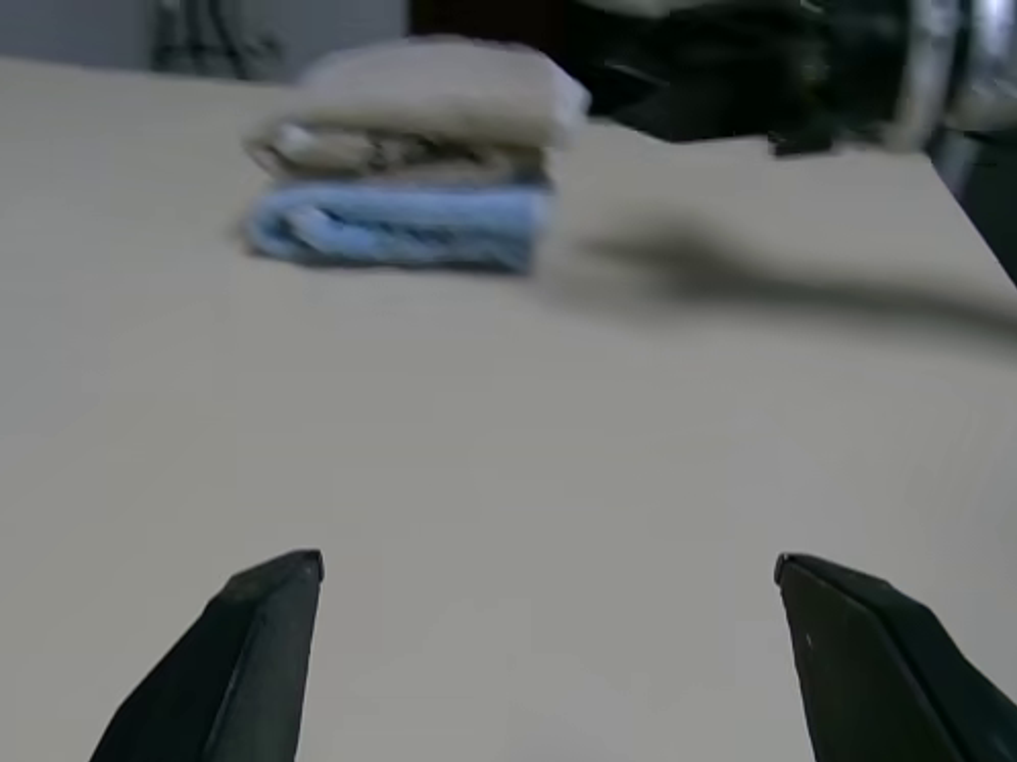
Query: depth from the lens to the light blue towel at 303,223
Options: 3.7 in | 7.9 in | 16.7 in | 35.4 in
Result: 16.7 in
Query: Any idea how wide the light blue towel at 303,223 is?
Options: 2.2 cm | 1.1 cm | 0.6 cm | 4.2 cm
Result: 4.2 cm
